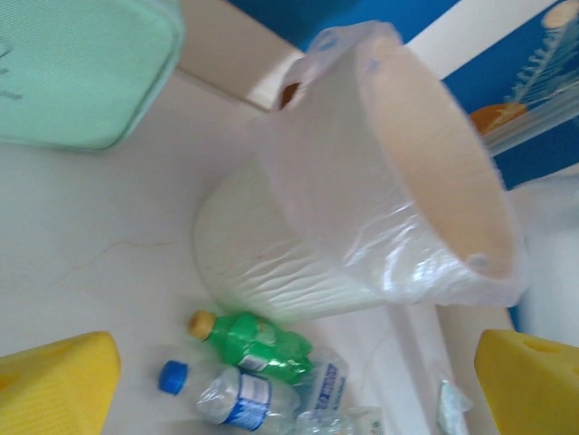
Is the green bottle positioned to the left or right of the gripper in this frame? left
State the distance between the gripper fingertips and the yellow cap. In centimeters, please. 31.2 centimetres
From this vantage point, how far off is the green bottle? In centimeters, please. 39.3 centimetres
